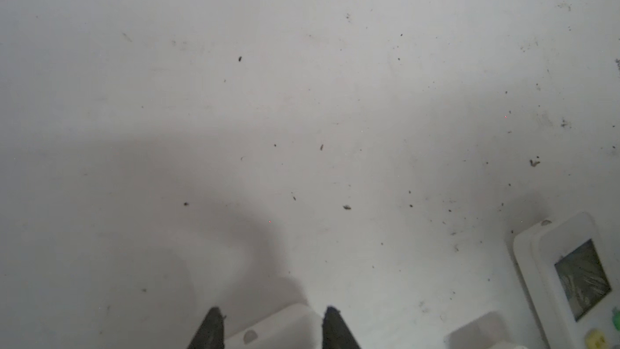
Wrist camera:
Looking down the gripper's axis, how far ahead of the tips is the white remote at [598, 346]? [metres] 0.025 m
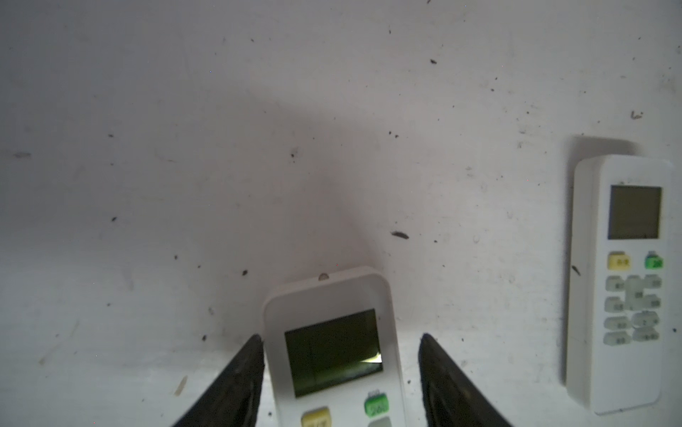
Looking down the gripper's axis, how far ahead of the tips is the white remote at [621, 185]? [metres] 0.053 m
